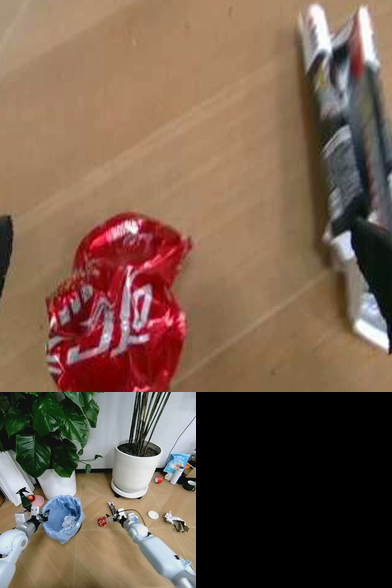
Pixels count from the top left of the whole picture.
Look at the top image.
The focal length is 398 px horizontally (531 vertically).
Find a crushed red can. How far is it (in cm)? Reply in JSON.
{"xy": [116, 314], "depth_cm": 21.4}
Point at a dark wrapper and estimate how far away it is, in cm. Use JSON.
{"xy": [353, 158], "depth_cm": 24.7}
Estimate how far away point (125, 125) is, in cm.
34.4
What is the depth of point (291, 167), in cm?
29.7
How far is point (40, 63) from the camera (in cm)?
39.9
